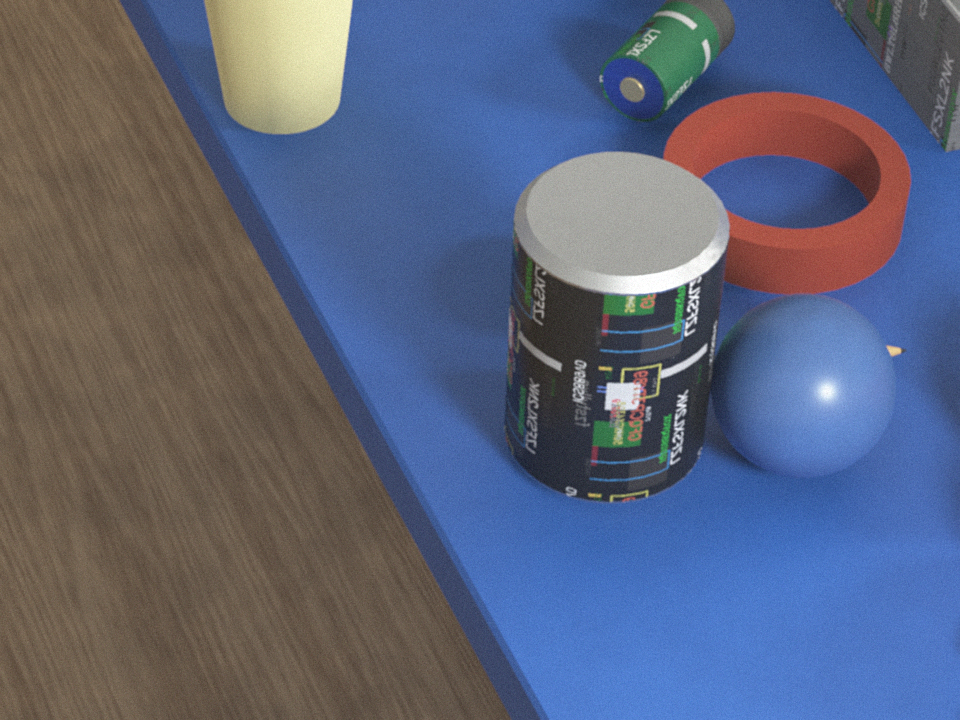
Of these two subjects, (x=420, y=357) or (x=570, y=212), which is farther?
(x=420, y=357)

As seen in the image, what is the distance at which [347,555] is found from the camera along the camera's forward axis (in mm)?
1798

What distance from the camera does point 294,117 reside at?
1.057 metres

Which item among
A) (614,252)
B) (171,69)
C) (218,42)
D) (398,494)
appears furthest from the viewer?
(171,69)

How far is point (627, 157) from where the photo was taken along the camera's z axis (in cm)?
88.3

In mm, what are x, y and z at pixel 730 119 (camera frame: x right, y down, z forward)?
(104, -99, 1041)

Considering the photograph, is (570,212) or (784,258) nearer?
(570,212)

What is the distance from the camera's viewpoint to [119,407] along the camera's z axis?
1.900 m

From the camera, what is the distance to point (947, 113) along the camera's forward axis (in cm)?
105.5

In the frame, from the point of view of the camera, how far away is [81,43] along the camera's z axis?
7.315 ft

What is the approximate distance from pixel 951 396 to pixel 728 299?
0.097 metres

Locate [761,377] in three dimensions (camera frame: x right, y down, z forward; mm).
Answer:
(99, 6, 884)

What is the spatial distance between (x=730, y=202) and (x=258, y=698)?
30.27 inches

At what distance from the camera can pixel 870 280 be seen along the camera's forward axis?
1005 millimetres

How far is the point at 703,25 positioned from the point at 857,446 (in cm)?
25.6

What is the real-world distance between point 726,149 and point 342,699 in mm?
751

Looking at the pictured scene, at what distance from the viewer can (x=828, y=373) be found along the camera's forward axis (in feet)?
2.885
